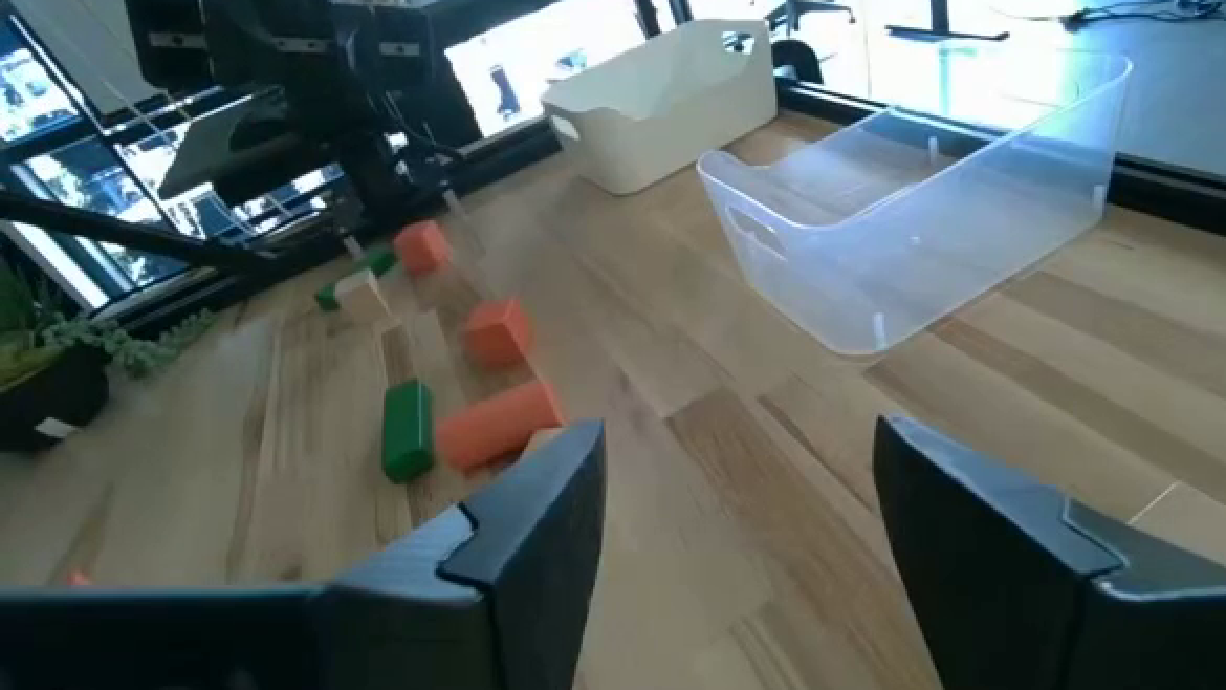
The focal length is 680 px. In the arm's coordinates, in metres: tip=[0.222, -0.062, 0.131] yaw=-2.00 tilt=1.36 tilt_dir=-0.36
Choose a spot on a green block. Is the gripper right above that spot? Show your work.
Green block: at (407, 407)
Where the gripper would land: below the image
Error right in the image: about -0.217 m
Error up in the image: about 0.221 m
Image right, in the arm's axes = (cos(yaw), sin(yaw)) = (cos(-2.00), sin(-2.00)) = (-0.416, -0.909)
Image up, in the arm's axes = (-sin(yaw), cos(yaw)) = (0.909, -0.416)
Move = error right * image right + error up * image up = -0.217 * (-0.416, -0.909) + 0.221 * (0.909, -0.416) = (0.291, 0.105) m
Target = tip + move = (0.222, -0.062) + (0.291, 0.105) = (0.513, 0.043) m
Distance to move = sqrt(0.291^2 + 0.105^2) = 0.309 m
Lined up (within 0.02 m)? 0.309 >= 0.02, so no
